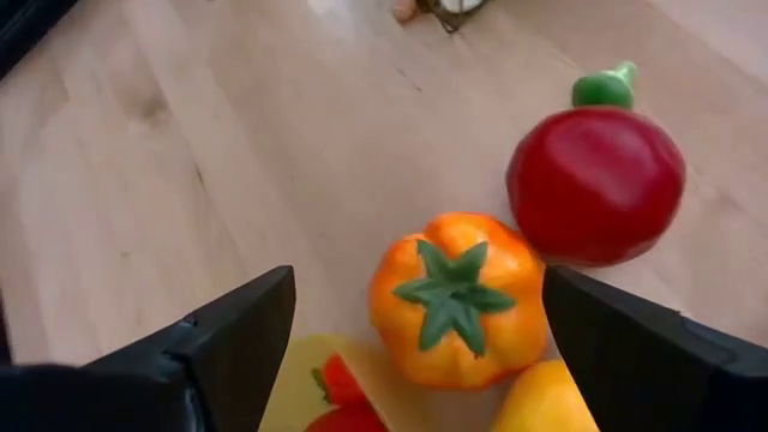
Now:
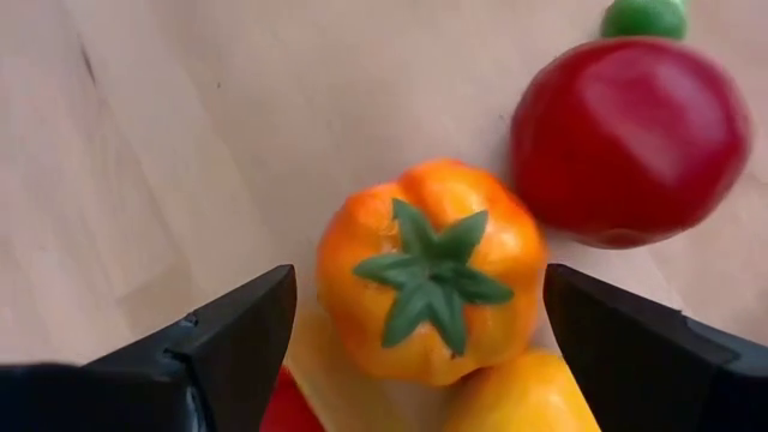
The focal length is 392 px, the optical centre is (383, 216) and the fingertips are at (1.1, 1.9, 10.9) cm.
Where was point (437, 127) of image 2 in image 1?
[456, 190]
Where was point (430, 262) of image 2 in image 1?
[450, 284]
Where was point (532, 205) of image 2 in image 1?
[531, 238]
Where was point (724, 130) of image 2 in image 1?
[658, 167]
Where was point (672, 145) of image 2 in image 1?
[622, 181]
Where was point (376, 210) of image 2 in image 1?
[406, 250]
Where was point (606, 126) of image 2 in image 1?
[570, 172]
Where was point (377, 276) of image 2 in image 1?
[408, 296]
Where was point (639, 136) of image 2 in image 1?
[596, 177]
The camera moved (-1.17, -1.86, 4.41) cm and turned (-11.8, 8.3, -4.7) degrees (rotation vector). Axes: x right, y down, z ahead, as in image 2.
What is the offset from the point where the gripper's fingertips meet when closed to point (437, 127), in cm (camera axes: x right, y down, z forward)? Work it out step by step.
In image 1: (456, 190)
Lens distortion: small
Corrected for the turn = (456, 190) rotated by (11.8, -8.3, 4.7) degrees = (405, 112)
Parallax in x = 405 - 437 = -32 px
Pixels from centre = 405 - 383 = 22 px
Depth = (focal length × move right - pixels from centre × move ahead) / parallax = (392 × (-1.17) - 22 × 4.41) / (-32) = (-458.64 - 97.02) / (-32) = -555.66 / (-32) = 17.4 cm
Right of the camera = (x - centre x) × depth / focal length = (437 - 383) × 17.4 / 392 = 2.4 cm
Down from the camera = (y - centre y) × depth / focal length = (127 - 216) × 17.4 / 392 = -4.0 cm
Offset = (right, down, depth) - fingertips = (2.4, -4.0, 17.4) - (1.1, 1.9, 10.9) = (1.3, -5.9, 6.5) cm
Between the fingers? no
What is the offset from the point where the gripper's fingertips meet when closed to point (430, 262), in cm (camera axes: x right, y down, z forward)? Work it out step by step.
In image 1: (450, 284)
Lens distortion: small
Corrected for the turn = (450, 284) rotated by (11.8, -8.3, 4.7) degrees = (390, 205)
Parallax in y = 205 - 262 = -57 px
Pixels from centre = 205 - 216 = -11 px
Depth = (focal length × move down - pixels from centre × move ahead) / parallax = (392 × (-1.86) - (-11) × 4.41) / (-57) = (-729.12 - (-48.51)) / (-57) = -680.61 / (-57) = 11.9 cm
Right of the camera = (x - centre x) × depth / focal length = (430 - 383) × 11.9 / 392 = 1.4 cm
Down from the camera = (y - centre y) × depth / focal length = (262 - 216) × 11.9 / 392 = 1.4 cm
Offset = (right, down, depth) - fingertips = (1.4, 1.4, 11.9) - (1.1, 1.9, 10.9) = (0.3, -0.5, 1.0) cm
Between the fingers? maybe
